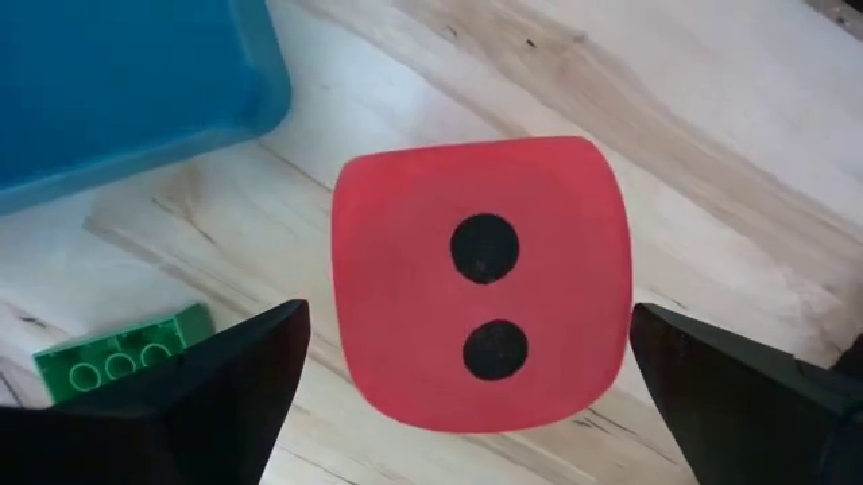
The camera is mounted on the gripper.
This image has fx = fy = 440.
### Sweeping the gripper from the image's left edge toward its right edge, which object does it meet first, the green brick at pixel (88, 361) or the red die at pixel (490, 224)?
The green brick

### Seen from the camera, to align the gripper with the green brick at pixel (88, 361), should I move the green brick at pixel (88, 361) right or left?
Right

